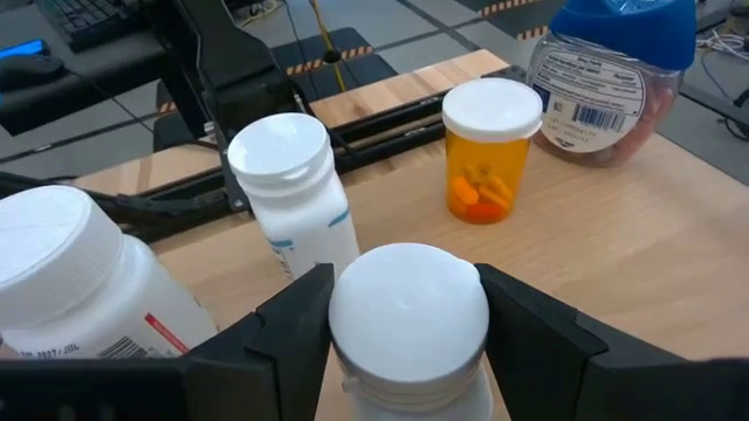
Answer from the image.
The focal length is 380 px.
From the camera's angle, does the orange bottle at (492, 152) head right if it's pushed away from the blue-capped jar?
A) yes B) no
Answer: B)
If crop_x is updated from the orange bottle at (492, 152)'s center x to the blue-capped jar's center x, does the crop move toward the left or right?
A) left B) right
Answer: B)
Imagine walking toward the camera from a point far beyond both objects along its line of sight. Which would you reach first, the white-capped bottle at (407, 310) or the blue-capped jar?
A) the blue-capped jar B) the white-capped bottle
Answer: A)
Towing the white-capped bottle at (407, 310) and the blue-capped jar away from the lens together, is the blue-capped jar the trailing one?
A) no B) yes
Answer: A)
